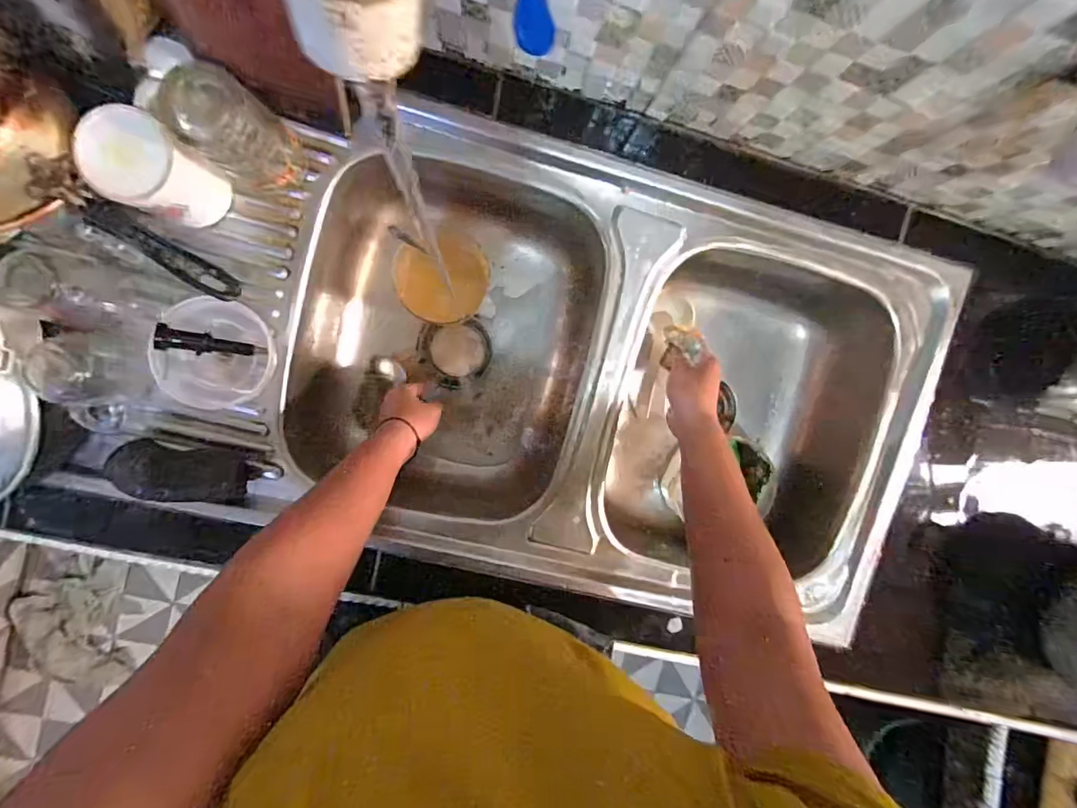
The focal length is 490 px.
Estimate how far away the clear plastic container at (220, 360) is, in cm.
52.2
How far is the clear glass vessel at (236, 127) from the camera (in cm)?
46.6
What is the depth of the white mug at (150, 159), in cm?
46.7
